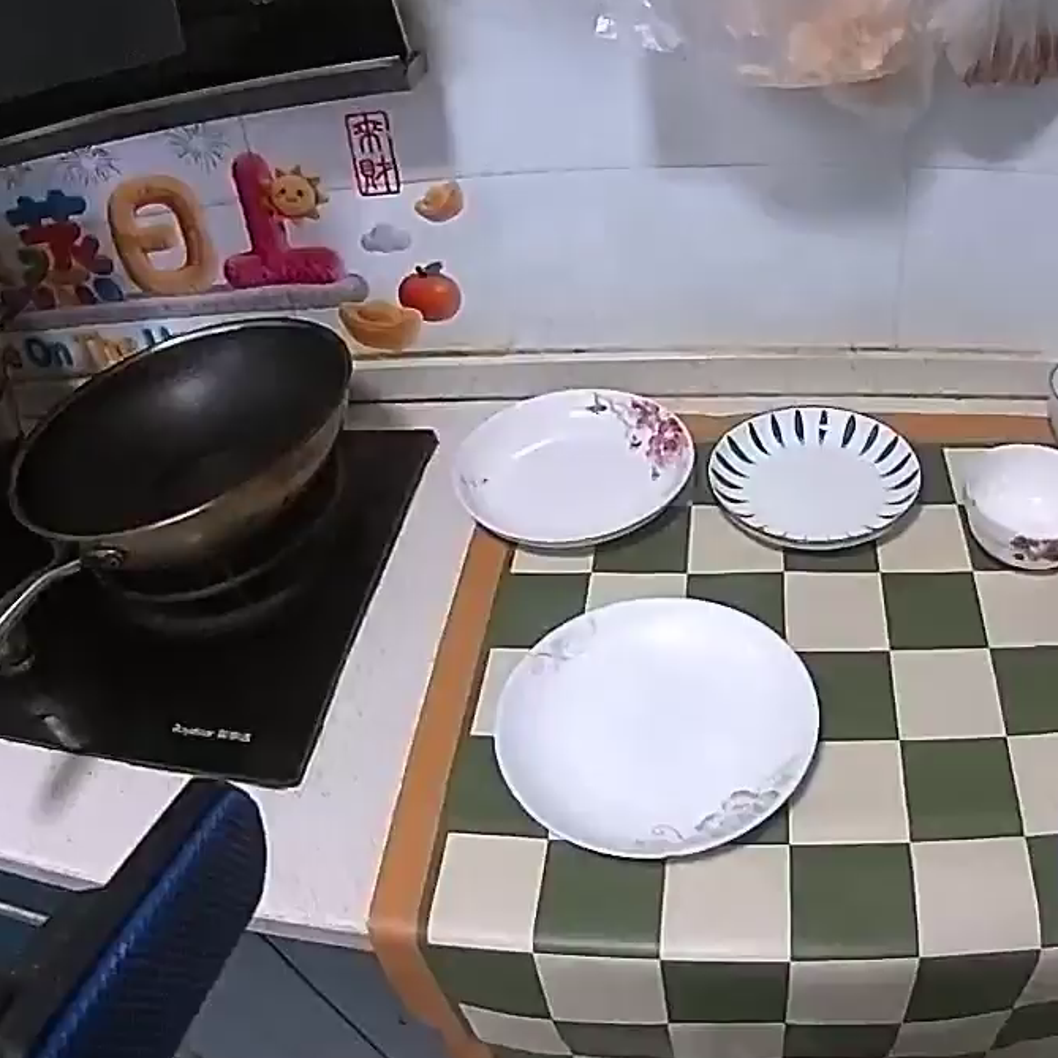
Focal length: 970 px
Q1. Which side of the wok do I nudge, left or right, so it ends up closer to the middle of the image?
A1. Left.

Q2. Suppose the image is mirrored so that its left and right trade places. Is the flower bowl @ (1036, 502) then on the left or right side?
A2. Left.

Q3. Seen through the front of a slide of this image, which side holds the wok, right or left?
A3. Left.

